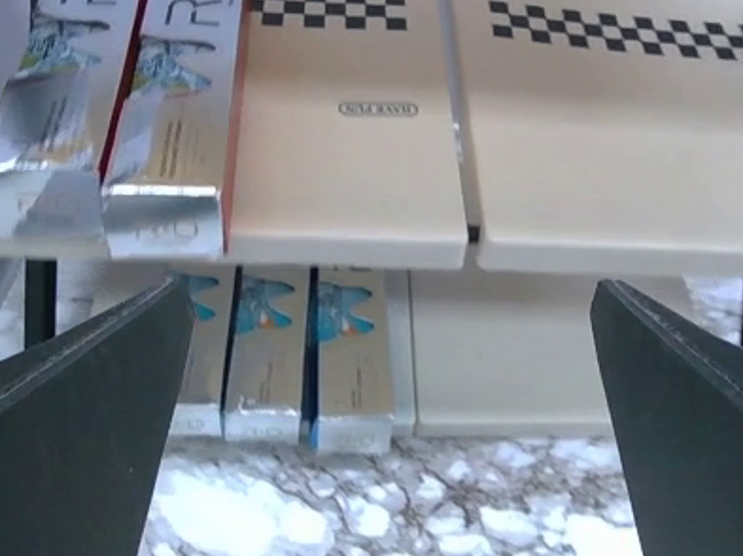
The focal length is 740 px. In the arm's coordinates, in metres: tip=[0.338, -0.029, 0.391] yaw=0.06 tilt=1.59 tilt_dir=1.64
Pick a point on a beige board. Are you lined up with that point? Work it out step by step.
Beige board: at (345, 176)
Where the gripper would land if lowered vertically: (340, 526)
Error right in the image ≈ -0.009 m
Error up in the image ≈ 0.163 m
Image right, in the arm's axes = (cos(yaw), sin(yaw)) = (cos(0.06), sin(0.06)) = (0.998, 0.060)
Image up, in the arm's axes = (-sin(yaw), cos(yaw)) = (-0.060, 0.998)
Move = error right × image right + error up × image up = -0.009 × (0.998, 0.060) + 0.163 × (-0.060, 0.998) = (-0.019, 0.162) m
New position = tip + move = (0.338, -0.029) + (-0.019, 0.162) = (0.319, 0.133) m
Length of the move = √((-0.019)² + 0.162²) = 0.163 m
Lined up (within 0.02 m)? 0.163 ≥ 0.02, so no
